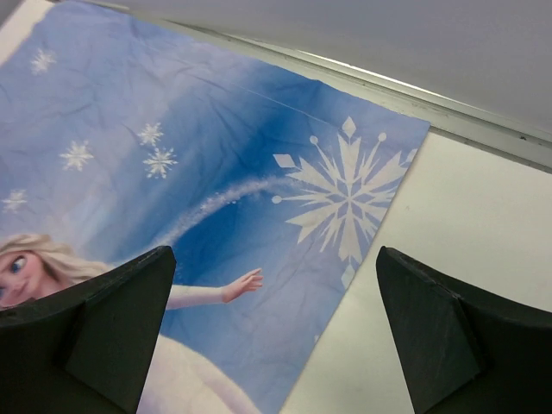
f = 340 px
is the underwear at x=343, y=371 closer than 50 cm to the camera underwear not found
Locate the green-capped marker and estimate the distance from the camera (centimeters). not in the image
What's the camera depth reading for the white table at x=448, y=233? about 33.7 cm
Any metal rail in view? yes
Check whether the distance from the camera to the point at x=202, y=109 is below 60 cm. yes
